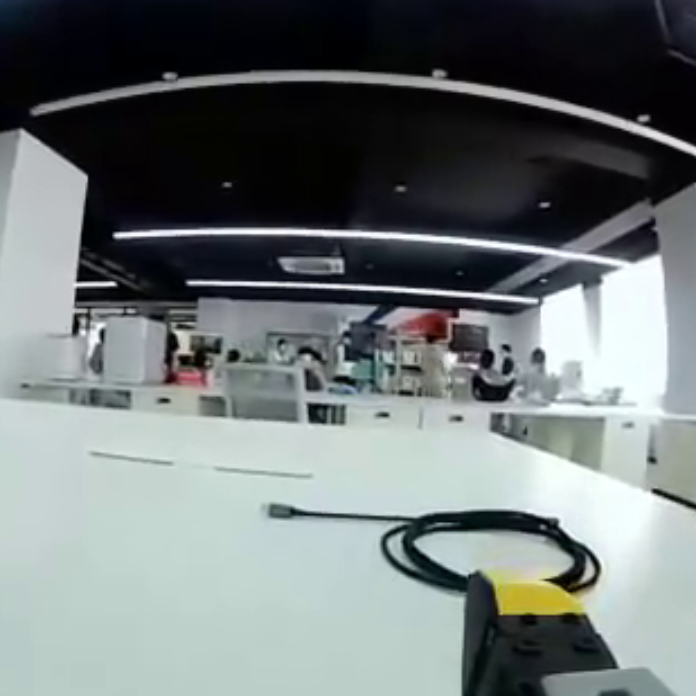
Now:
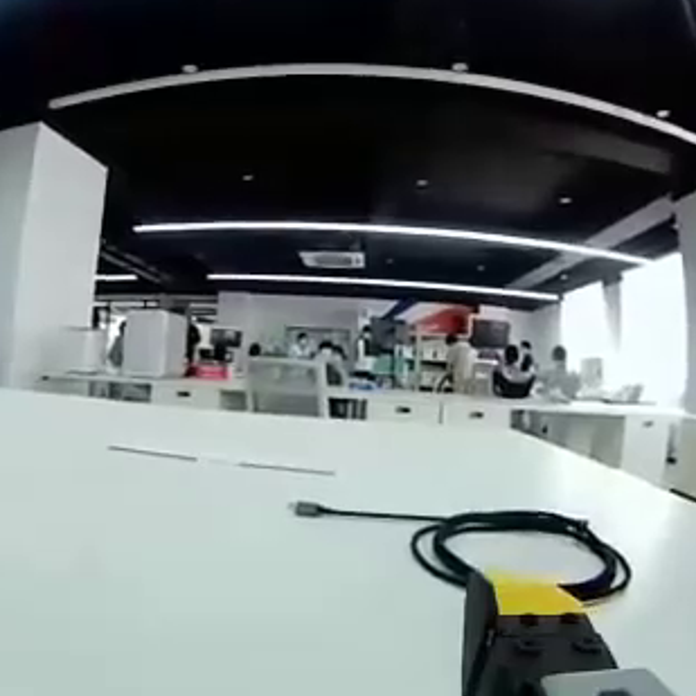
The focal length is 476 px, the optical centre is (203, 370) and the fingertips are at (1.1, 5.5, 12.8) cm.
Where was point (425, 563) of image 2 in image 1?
[395, 561]
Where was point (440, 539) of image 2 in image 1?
[409, 538]
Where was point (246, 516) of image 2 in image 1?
[226, 519]
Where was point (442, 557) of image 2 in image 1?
[412, 556]
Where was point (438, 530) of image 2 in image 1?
[407, 530]
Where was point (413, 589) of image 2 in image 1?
[386, 588]
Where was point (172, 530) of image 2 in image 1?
[150, 533]
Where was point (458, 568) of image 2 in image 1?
[428, 567]
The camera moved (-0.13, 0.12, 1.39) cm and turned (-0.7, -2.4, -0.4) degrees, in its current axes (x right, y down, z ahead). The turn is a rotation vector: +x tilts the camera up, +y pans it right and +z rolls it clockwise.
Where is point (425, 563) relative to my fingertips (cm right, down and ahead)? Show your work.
In image 1: (395, 561)
Lens distortion: too large to triangulate
Estimated depth ≈ 26.2 cm
Right of the camera ≈ 14.1 cm
Down from the camera ≈ 12.3 cm
Offset = (right, down, depth) - fingertips = (14.1, 12.3, 26.2) - (1.1, 5.5, 12.8) = (13.0, 6.8, 13.4) cm
Between the fingers? no
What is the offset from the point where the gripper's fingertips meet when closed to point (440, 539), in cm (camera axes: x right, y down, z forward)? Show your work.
In image 1: (409, 538)
Lens distortion: too large to triangulate
Estimated depth ≈ 28.4 cm
Right of the camera ≈ 16.3 cm
Down from the camera ≈ 11.6 cm
Offset = (right, down, depth) - fingertips = (16.3, 11.6, 28.4) - (1.1, 5.5, 12.8) = (15.2, 6.1, 15.6) cm
Between the fingers? no
